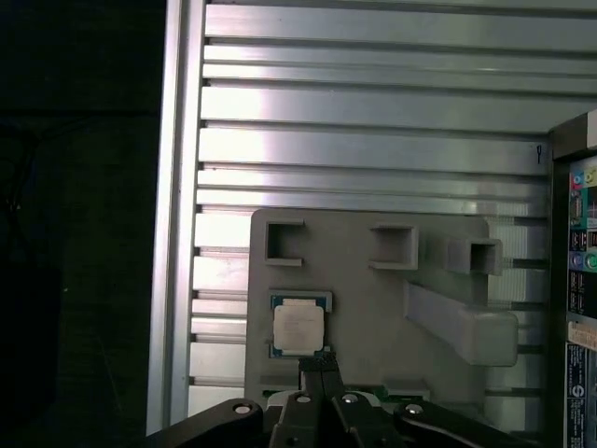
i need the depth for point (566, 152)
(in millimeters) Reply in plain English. The range from the camera to point (566, 152) is 312 mm.
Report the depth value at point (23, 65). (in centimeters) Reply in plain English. The camera is separated from point (23, 65) by 119 cm.
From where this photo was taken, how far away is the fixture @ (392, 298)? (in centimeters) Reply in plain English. From the viewpoint of this photo, the fixture @ (392, 298) is 34 cm away.
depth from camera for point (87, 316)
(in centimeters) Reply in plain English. Relative to the camera, point (87, 316) sits at a depth of 118 cm.
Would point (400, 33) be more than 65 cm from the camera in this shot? no
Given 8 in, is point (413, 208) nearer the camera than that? no
